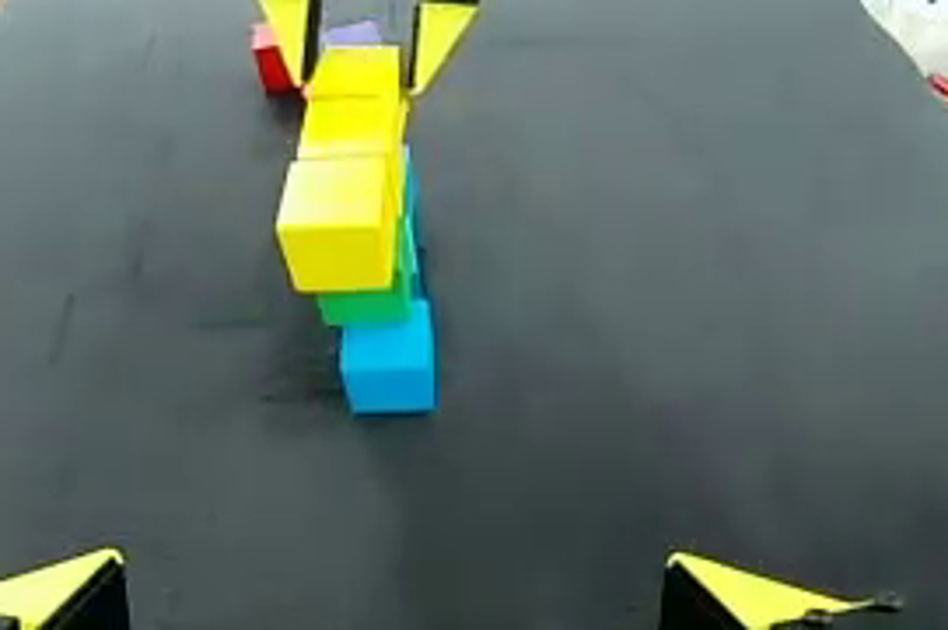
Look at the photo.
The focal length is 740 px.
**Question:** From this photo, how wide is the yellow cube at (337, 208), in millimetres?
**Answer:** roughly 34 millimetres

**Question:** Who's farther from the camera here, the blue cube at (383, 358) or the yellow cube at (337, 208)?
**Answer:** the blue cube

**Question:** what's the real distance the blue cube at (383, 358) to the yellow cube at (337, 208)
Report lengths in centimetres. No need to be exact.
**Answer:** roughly 6 centimetres

